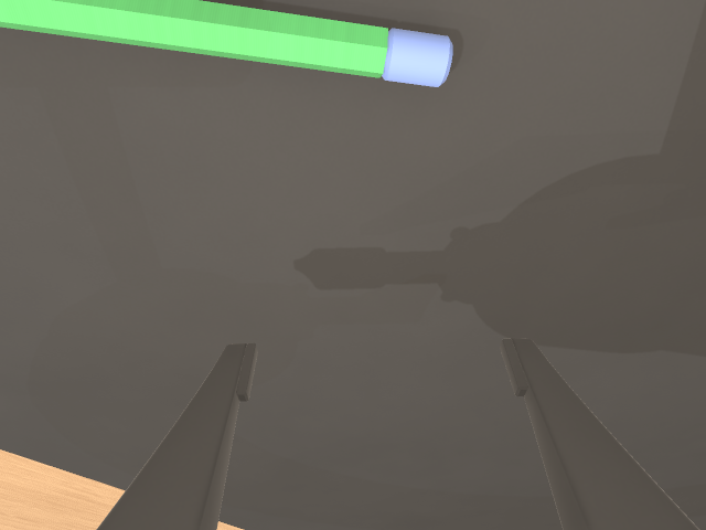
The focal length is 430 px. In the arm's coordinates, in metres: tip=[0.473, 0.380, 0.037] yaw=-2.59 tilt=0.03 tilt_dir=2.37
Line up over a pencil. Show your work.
Pencil: at (243, 35)
Where the gripper would land: (372, 257)
Gap right in the picture ≈ -0.025 m
Gap up in the picture ≈ 0.068 m
Picture right, in the arm's axes = (cos(yaw), sin(yaw)) = (cos(-2.59), sin(-2.59)) = (-0.852, -0.524)
Picture up, in the arm's axes = (-sin(yaw), cos(yaw)) = (0.524, -0.852)
Move = gap right * picture right + gap up * picture up = -0.025 * (-0.852, -0.524) + 0.068 * (0.524, -0.852) = (0.057, -0.045) m
Goal = tip + move = (0.473, 0.380) + (0.057, -0.045) = (0.530, 0.335) m
Distance to move = sqrt(0.057^2 + (-0.045)^2) = 0.073 m
Lined up before moving (within 0.02 m)? 0.073 >= 0.02, so no
